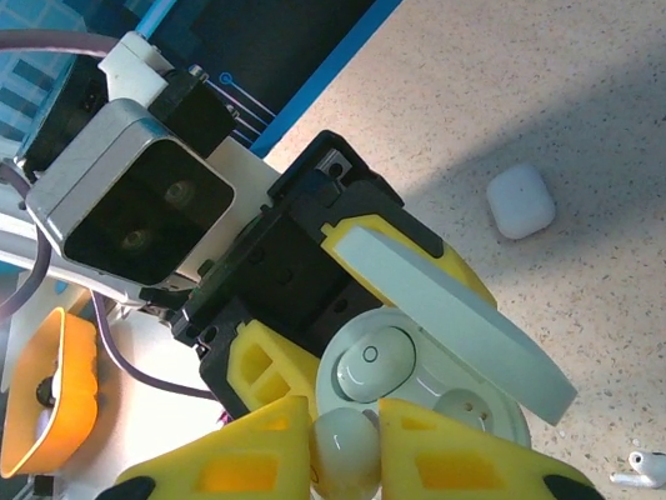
Query: Any idea how far the spot at (109, 456) is from the spot at (336, 3) in cm?
Result: 69.6 cm.
Query: Any idea how far the spot at (385, 89) is from the spot at (431, 288) in cm?
Result: 52.7 cm.
Query: Any idea how far the spot at (270, 269) is from the spot at (181, 106) in cm?
Result: 6.3 cm.
Query: Out of the spot at (109, 456) and the spot at (270, 269), which one is the farther away?
Result: The spot at (109, 456).
Query: How much distance separates the camera from the spot at (181, 106) in cm?
Result: 13.5 cm.
Query: Tell me how far into the scene the spot at (385, 89) sits, measured from the camera. Answer in cm.
Result: 57.6 cm.
Query: Which is closer: the spot at (349, 135), the spot at (336, 3)?
Result: The spot at (349, 135).
